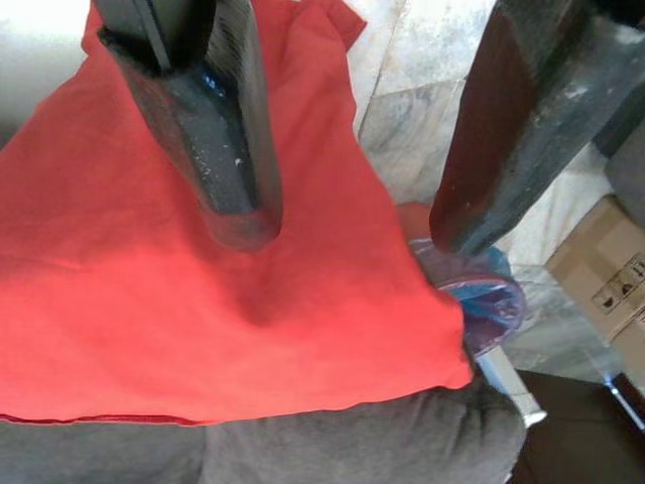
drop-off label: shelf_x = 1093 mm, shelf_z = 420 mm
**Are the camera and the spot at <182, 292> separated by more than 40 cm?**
Nope.

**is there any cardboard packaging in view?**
Yes, there's a brown cardboard box on the right side.

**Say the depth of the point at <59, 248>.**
About 20.5 cm.

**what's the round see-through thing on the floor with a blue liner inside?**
A small bin with a bag in it

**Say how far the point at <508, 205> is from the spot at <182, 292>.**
About 17.4 cm.

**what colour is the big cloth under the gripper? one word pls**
Red

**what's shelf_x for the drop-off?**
The drop-off shelf_x is 1093 mm.

